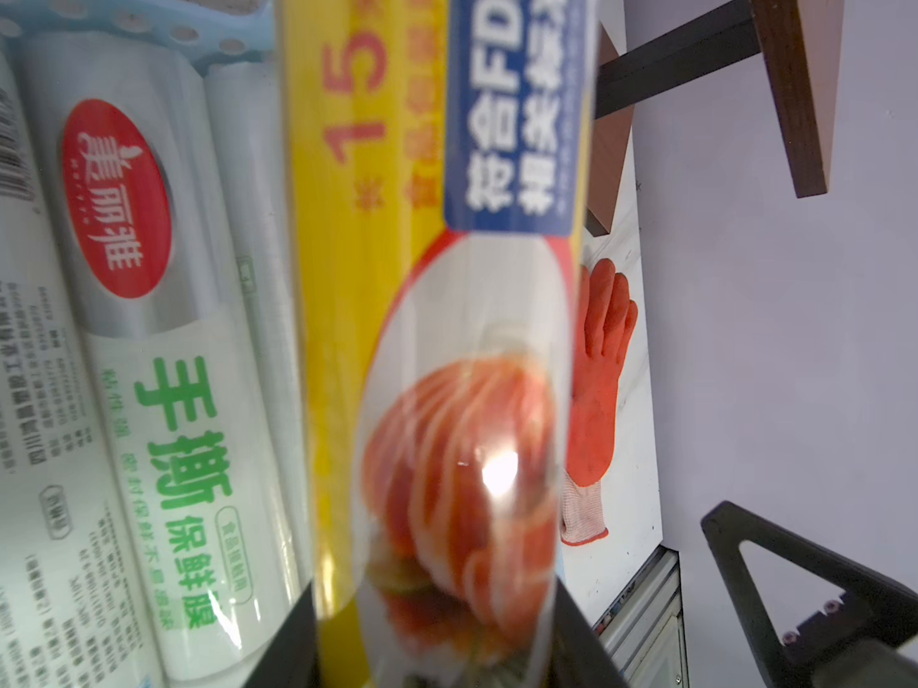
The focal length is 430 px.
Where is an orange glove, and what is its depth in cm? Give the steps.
Pixel: (605, 305)
Edges: (588, 542), (611, 261)
Size in pixels = √((611 − 588)² + (542 − 261)²) = 282 px
Real size ≈ 23.5 cm
Distance = focal length × real size / size in pixels = 430 × 23.5 / 282 = 35.8 cm
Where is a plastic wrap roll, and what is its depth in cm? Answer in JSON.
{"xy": [117, 100], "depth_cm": 12.3}
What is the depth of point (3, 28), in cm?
11.1
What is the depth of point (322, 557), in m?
0.060
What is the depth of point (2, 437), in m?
0.107
